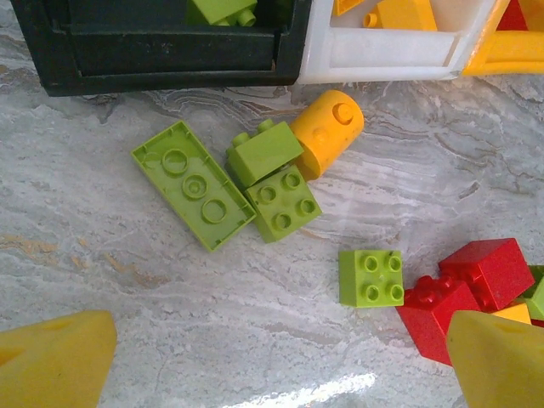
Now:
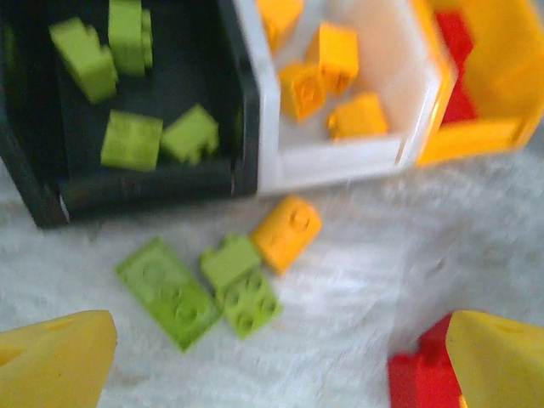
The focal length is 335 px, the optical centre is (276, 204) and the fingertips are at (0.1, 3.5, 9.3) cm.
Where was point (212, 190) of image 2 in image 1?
[248, 69]
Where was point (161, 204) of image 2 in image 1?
[188, 79]
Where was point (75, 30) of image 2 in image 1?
out of view
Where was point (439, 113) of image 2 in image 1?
[499, 12]
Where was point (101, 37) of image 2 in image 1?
out of view
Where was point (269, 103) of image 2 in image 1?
out of view
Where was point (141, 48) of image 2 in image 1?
out of view
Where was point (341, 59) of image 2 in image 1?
out of view
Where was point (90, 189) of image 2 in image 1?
[109, 41]
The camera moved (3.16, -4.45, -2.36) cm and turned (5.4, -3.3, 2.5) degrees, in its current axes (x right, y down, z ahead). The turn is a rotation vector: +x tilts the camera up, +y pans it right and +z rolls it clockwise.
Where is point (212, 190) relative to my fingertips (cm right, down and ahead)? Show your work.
Match in image 1: (248, 69)
Lens distortion: small
Corrected for the turn = (248, 69) rotated by (-5.4, 3.3, -2.5) degrees = (263, 106)
Disparity in y = 106 - 190 = -84 px
Pixels from centre = 106 - 204 = -98 px
Depth = (focal length * move down - pixels from centre * move ahead) / disparity = (335 * (-4.45) - (-98) * (-2.36)) / (-84) = (-1490.75 - 231.28) / (-84) = -1722.03 / (-84) = 20.5 cm
Right of the camera = (x - centre x) * depth / focal length = (212 - 276) * 20.5 / 335 = -3.9 cm
Down from the camera = (y - centre y) * depth / focal length = (190 - 204) * 20.5 / 335 = -0.9 cm
From the fingertips = (right, down, depth) - fingertips = (-3.9, -0.9, 20.5) - (0.1, 3.5, 9.3) = (-4.0, -4.4, 11.2) cm
Is that point where the fingertips would close? no
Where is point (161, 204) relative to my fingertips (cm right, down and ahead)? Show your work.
Match in image 1: (188, 79)
Lens distortion: small
Corrected for the turn = (188, 79) rotated by (-5.4, 3.3, -2.5) degrees = (206, 119)
Disparity in y = 119 - 204 = -85 px
Pixels from centre = 119 - 204 = -85 px
Depth = (focal length * move down - pixels from centre * move ahead) / disparity = (335 * (-4.45) - (-85) * (-2.36)) / (-85) = (-1490.75 - 200.6) / (-85) = -1691.35 / (-85) = 19.9 cm
Right of the camera = (x - centre x) * depth / focal length = (161 - 276) * 19.9 / 335 = -6.8 cm
Down from the camera = (y - centre y) * depth / focal length = (204 - 204) * 19.9 / 335 = 0.0 cm
From the fingertips = (right, down, depth) - fingertips = (-6.8, 0.0, 19.9) - (0.1, 3.5, 9.3) = (-6.9, -3.5, 10.6) cm
Is that point where the fingertips would close? no
